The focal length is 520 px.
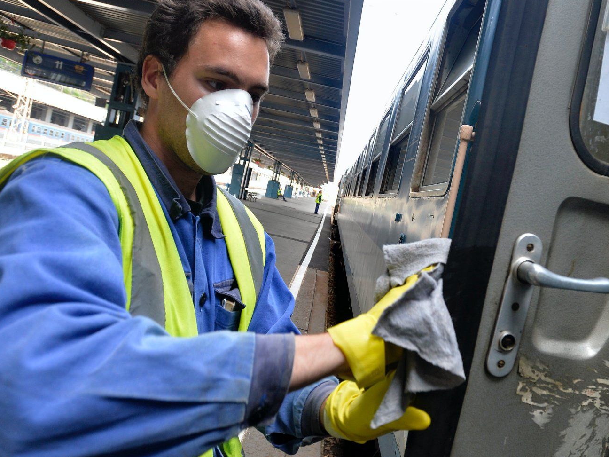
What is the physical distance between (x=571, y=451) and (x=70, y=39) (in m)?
15.7

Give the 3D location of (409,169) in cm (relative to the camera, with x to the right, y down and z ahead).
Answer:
(50, -28, 243)

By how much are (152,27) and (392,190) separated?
6.57ft

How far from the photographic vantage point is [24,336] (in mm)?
788

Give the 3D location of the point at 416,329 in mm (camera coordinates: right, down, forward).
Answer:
(200, 180, 913)

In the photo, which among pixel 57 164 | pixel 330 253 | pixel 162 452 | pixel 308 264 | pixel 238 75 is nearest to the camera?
pixel 162 452

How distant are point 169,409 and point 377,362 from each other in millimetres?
367

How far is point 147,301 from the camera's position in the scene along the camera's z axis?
113 centimetres

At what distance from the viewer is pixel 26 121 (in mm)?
31947

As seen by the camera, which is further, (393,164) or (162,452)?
(393,164)

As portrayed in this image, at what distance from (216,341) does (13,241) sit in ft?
1.22

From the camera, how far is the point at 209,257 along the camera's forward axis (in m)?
1.53

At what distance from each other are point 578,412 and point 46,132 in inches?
1746

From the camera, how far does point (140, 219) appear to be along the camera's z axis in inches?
46.8

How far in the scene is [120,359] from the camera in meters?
0.82

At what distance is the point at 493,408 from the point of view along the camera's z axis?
4.00ft

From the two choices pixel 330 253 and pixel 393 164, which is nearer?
pixel 393 164

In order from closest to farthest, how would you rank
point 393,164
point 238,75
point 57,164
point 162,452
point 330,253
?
point 162,452
point 57,164
point 238,75
point 393,164
point 330,253

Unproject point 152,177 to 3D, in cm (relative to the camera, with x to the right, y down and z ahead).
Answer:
(-40, -14, 144)

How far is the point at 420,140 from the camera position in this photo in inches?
88.6

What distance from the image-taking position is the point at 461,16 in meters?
2.08

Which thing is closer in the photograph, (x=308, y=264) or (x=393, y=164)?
(x=393, y=164)

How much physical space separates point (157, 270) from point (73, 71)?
50.1 feet
